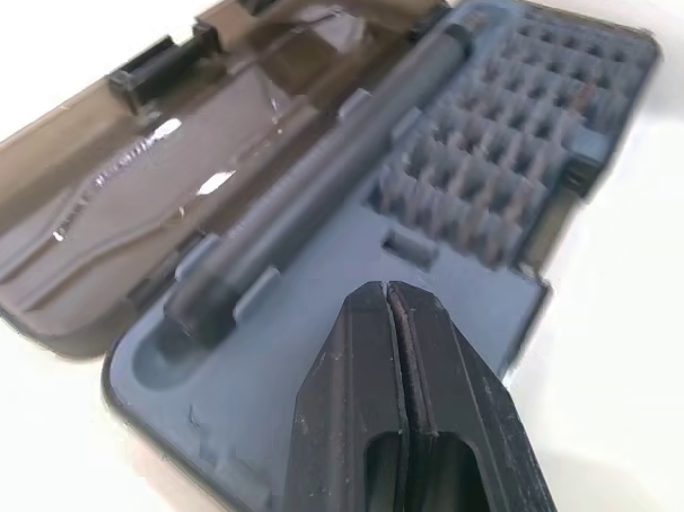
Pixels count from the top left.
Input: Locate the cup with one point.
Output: I can't spot any cup.
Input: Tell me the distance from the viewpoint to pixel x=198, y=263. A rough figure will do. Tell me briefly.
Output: About 0.11m.
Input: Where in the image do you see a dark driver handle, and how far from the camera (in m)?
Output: x=321, y=181, 0.12m
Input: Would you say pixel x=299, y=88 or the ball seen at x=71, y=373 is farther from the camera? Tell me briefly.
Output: I can't spot any ball.
